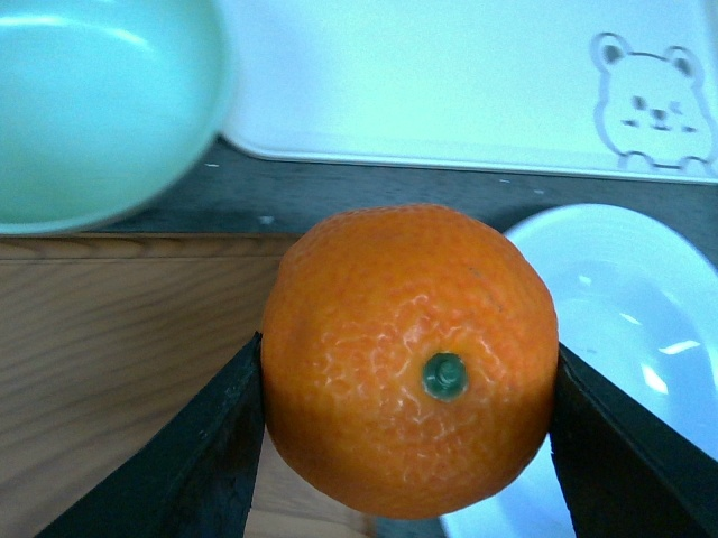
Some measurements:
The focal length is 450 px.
Relative to the camera, the plate seen at 623,337 sits at a depth of 25.3 cm.
The 3D distance between the orange seen at 410,359 and the point at 278,233 comes to 14.0 cm.
Of the point at 697,346 and the orange seen at 410,359, the one with the larger depth is the point at 697,346.
